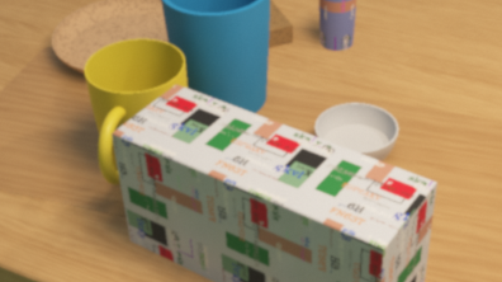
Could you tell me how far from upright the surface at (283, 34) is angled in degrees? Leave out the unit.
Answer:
1
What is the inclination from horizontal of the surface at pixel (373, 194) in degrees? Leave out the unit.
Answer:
0
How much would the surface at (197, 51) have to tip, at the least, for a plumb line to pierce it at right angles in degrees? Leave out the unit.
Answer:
87
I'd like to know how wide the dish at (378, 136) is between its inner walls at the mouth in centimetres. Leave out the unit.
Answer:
6.6
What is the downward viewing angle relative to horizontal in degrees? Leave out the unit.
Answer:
37
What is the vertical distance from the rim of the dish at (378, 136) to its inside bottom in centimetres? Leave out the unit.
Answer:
1.8
